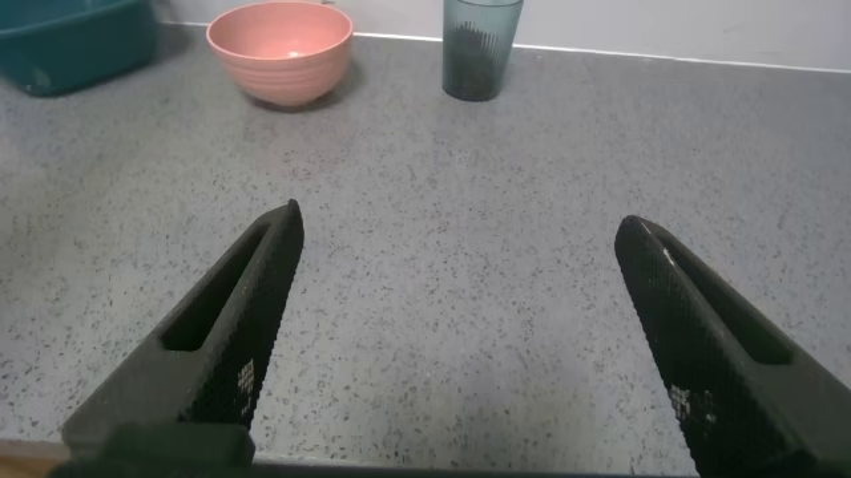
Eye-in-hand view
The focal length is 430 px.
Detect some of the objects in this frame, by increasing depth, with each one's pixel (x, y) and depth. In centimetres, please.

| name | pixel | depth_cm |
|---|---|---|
| teal plastic basin | [48, 47] | 42.8 |
| translucent gray cup | [479, 35] | 44.2 |
| pink bowl | [282, 53] | 51.4 |

